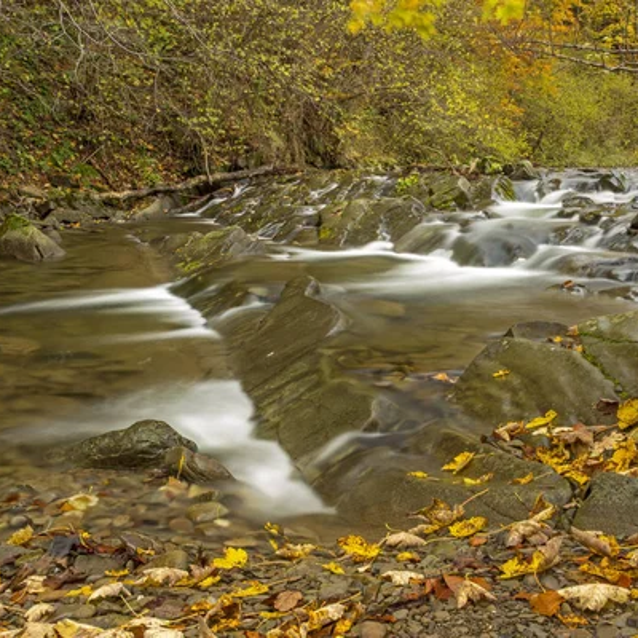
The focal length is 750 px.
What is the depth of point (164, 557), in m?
3.107
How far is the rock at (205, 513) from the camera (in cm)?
374.8
